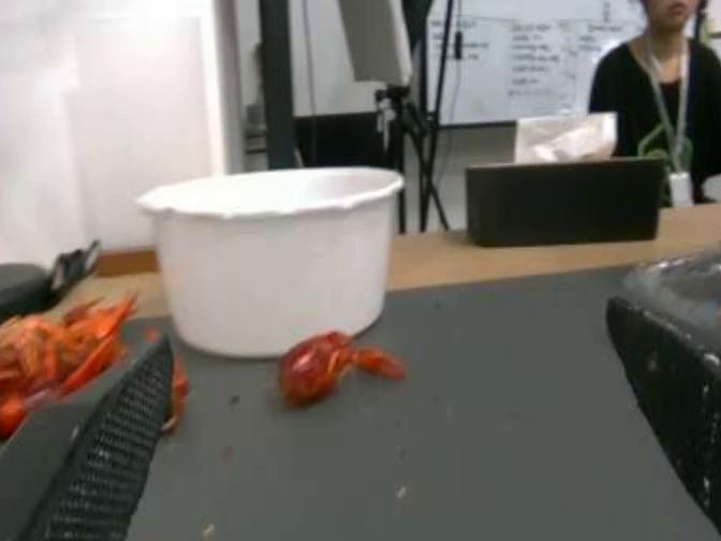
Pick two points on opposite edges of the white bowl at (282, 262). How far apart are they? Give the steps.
Actual size ≈ 17.9 cm
Opposite edges: (163, 276), (389, 250)
Size in pixels = √((389 − 163)² + (276 − 250)²) = 227 px
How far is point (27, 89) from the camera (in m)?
0.650
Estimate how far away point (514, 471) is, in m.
0.263
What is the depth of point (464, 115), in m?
2.527
